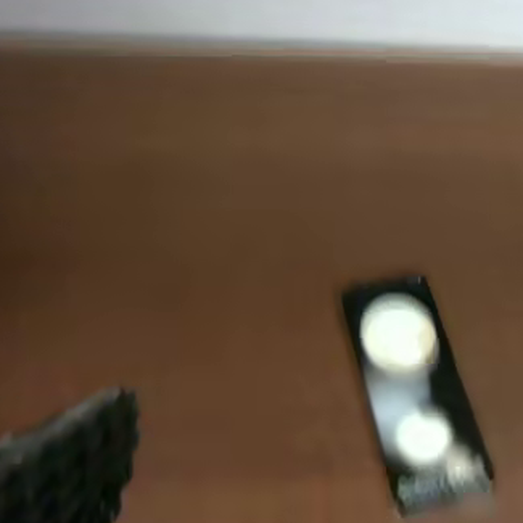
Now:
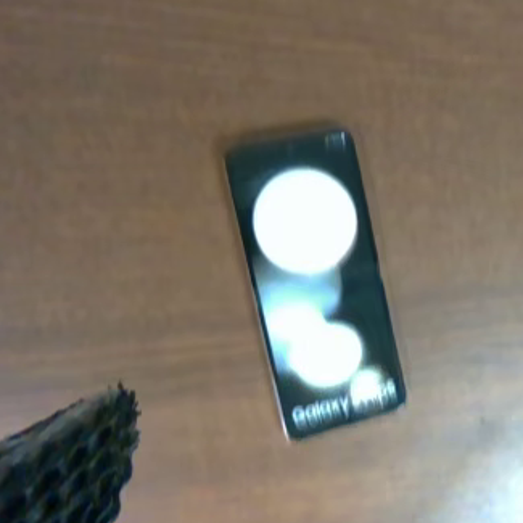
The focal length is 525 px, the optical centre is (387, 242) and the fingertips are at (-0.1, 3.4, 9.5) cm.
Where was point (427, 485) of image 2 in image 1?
out of view
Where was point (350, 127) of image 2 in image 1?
[424, 273]
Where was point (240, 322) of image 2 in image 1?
[354, 413]
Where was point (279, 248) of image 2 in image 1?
[381, 355]
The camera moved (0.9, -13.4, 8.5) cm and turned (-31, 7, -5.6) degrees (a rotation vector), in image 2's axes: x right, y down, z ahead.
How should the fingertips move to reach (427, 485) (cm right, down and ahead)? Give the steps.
Same point in image 1: out of view, so can't triangulate
Depth by eye: about 31.1 cm
Right of the camera = (x - centre x) * depth / focal length = (427 - 387) * 31.1 / 525 = 2.4 cm
Down from the camera = (y - centre y) * depth / focal length = (485 - 242) * 31.1 / 525 = 14.4 cm
From the fingertips = (right, down, depth) - fingertips = (2.4, 14.4, 31.1) - (-0.1, 3.4, 9.5) = (2.5, 11.0, 21.6) cm
If I closed now, would that point be between the fingertips? no
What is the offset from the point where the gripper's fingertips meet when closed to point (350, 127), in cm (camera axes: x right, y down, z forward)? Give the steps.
Same point in image 1: (424, 273)
Lens distortion: small
With the camera's turn undone = (424, 273) rotated by (31, -7, 5.6) degrees = (371, -32)
Shift in y = -32 - 127 = -159 px
Pixels from centre = -32 - 242 = -274 px
Depth = (focal length * move down - pixels from centre * move ahead) / shift = (525 * (-13.4) - (-274) * 8.5) / (-159) = (-7035 - (-2329)) / (-159) = -4706 / (-159) = 29.6 cm
Right of the camera = (x - centre x) * depth / focal length = (350 - 387) * 29.6 / 525 = -2.1 cm
Down from the camera = (y - centre y) * depth / focal length = (127 - 242) * 29.6 / 525 = -6.5 cm
From the fingertips = (right, down, depth) - fingertips = (-2.1, -6.5, 29.6) - (-0.1, 3.4, 9.5) = (-2.0, -9.9, 20.1) cm
If I closed now, would that point be between the fingertips? no
